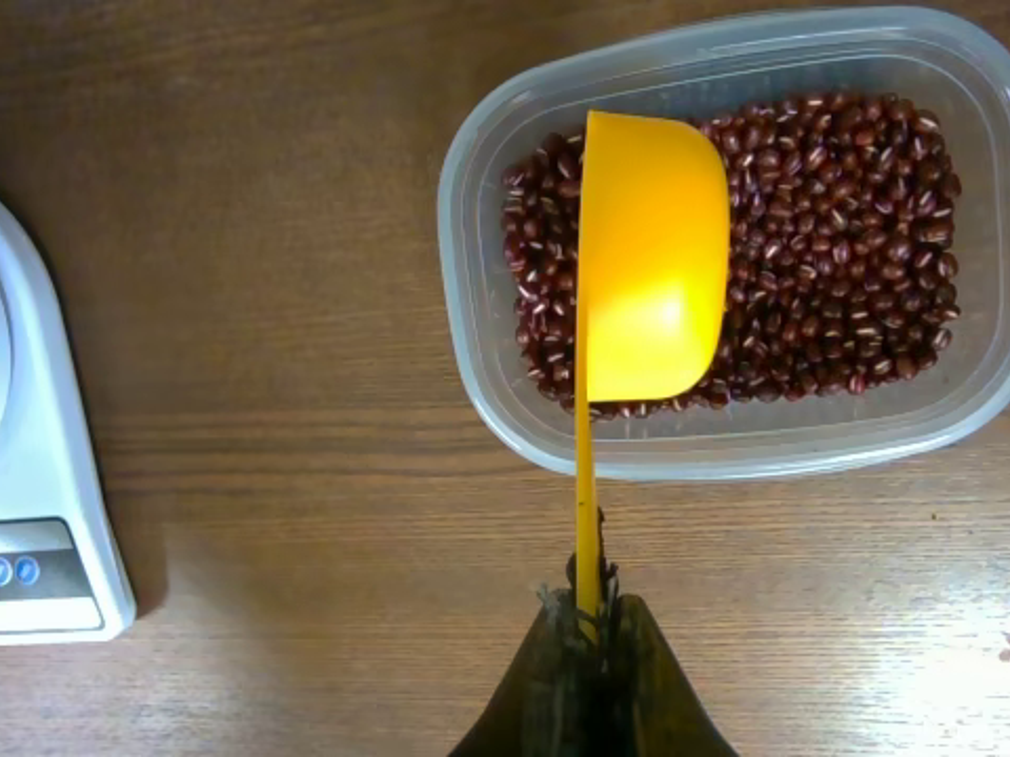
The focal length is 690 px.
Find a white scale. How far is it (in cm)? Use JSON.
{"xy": [34, 589], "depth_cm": 29.8}
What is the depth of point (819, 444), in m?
0.187
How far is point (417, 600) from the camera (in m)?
0.293
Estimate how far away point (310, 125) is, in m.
0.268
